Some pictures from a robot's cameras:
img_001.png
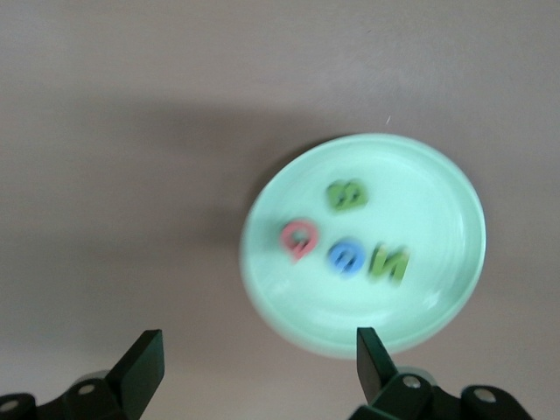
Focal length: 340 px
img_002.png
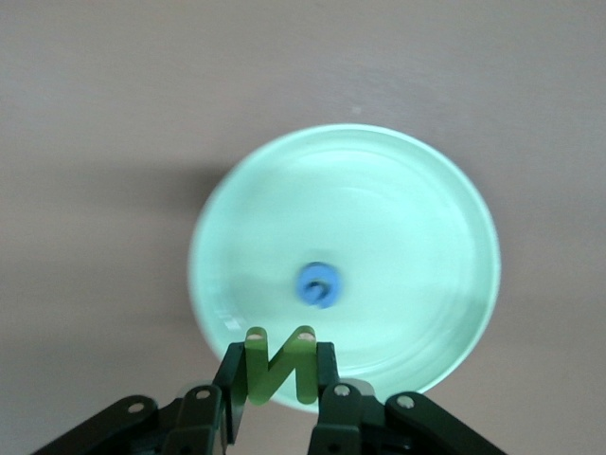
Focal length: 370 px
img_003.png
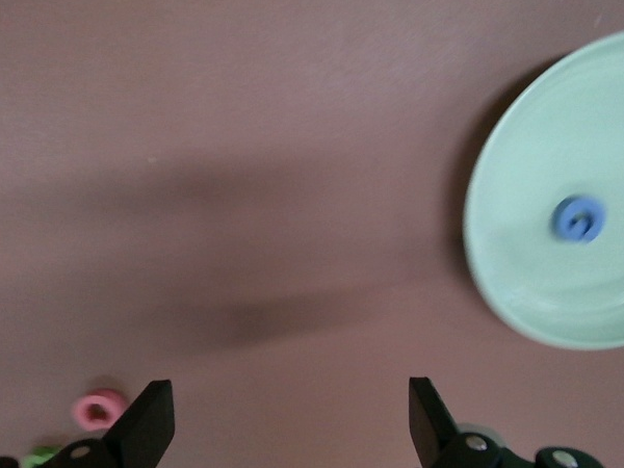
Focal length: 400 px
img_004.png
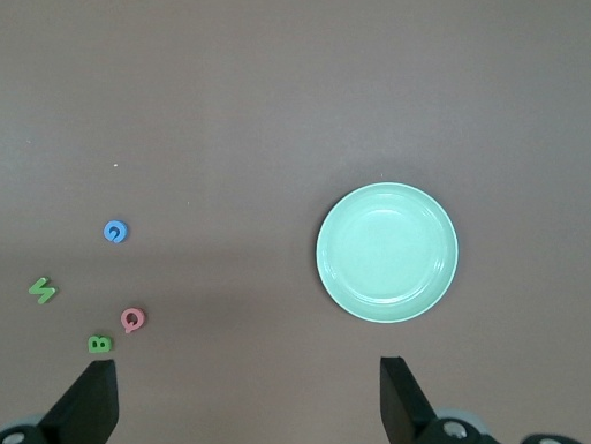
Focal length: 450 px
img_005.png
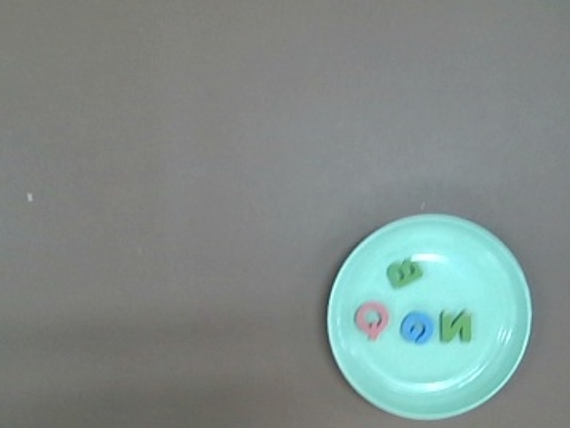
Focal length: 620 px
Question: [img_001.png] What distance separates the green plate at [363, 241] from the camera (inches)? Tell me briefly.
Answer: About 11.5 inches.

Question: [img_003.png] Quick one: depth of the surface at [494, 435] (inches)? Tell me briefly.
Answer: It's about 12.4 inches away.

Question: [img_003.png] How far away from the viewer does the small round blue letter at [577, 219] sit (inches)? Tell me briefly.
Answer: I'd estimate 10.2 inches.

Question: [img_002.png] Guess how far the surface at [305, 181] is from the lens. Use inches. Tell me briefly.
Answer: Roughly 9.5 inches.

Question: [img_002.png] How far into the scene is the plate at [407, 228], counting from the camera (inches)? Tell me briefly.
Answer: The camera is 9.7 inches from the plate at [407, 228].

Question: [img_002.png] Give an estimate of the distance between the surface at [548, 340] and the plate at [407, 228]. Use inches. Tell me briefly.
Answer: I'd say 5.5 inches.

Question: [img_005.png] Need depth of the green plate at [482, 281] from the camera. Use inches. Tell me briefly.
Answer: About 23.6 inches.

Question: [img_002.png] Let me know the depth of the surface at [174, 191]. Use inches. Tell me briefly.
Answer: Depth: 9.9 inches.

